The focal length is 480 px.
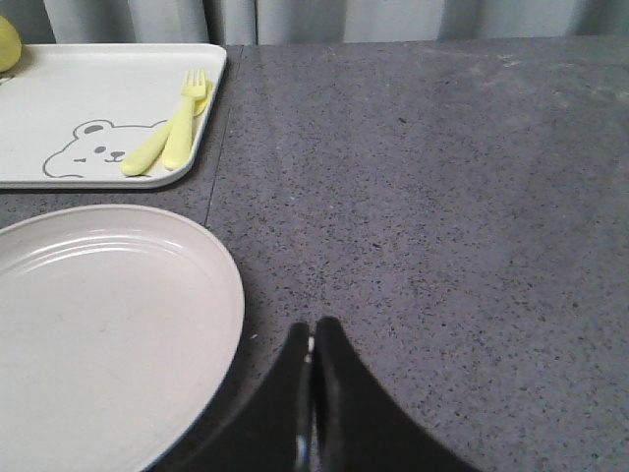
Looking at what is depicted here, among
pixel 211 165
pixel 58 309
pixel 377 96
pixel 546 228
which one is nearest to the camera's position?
pixel 58 309

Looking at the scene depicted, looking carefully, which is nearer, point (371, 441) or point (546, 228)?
point (371, 441)

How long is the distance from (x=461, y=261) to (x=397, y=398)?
4.44 inches

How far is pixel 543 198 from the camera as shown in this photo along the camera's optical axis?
14.72 inches

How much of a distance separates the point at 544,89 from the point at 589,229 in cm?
21.7

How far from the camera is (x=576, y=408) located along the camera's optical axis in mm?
248

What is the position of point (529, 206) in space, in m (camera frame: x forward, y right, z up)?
(0.366, 0.164, 0.013)

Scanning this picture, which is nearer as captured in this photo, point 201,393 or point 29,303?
point 201,393

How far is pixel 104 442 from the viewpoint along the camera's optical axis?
23.8 centimetres

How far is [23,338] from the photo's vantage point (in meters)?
0.284

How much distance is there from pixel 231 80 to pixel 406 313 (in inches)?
13.83

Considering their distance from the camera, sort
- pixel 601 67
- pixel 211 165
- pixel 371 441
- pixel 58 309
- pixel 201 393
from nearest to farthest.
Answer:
pixel 371 441, pixel 201 393, pixel 58 309, pixel 211 165, pixel 601 67

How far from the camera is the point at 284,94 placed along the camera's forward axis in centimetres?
50.7

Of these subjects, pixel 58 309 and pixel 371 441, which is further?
pixel 58 309

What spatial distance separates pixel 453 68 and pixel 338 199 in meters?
0.270

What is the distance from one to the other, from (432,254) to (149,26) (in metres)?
0.473

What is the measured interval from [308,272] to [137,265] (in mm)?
113

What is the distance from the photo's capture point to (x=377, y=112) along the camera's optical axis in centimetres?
47.7

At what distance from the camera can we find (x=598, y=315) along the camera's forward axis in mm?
292

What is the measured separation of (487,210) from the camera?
14.33 inches

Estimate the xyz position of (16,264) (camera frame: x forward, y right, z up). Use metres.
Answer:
(0.317, -0.192, -0.026)

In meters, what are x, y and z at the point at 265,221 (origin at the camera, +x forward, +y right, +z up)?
(0.359, -0.034, 0.002)

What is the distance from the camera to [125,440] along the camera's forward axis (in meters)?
0.238
